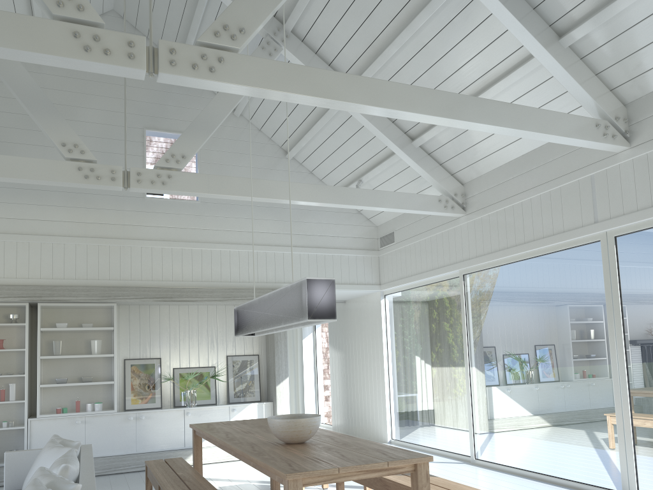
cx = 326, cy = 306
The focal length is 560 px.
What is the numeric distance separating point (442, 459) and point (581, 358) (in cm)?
259

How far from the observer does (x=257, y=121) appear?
8358mm

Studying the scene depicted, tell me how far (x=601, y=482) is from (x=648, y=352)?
1327 millimetres

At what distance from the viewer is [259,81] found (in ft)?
11.8

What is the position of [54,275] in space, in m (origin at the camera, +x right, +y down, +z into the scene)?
(-3.49, -0.40, 7.21)

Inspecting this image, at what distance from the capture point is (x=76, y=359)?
765 cm

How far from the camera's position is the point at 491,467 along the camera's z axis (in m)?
6.61

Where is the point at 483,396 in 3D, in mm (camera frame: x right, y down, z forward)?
(1886, 1081, 6773)

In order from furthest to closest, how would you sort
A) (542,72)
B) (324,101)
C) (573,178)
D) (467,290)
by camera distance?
(467,290)
(573,178)
(542,72)
(324,101)

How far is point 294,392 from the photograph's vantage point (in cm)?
968

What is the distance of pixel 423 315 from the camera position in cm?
804

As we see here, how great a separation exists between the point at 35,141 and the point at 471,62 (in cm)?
550

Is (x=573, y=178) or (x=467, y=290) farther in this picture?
(x=467, y=290)

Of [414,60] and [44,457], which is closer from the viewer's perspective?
[44,457]

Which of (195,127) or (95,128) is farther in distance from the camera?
(95,128)

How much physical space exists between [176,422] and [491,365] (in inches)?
167

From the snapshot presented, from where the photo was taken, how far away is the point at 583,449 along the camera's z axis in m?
5.41

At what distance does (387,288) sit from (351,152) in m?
2.22

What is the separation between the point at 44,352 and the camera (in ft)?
24.6

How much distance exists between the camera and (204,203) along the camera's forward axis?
8072 millimetres

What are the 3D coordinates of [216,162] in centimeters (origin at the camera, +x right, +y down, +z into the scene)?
(-161, -211, 821)

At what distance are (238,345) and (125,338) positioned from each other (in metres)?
1.60

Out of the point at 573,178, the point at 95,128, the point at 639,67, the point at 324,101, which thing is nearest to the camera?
the point at 324,101
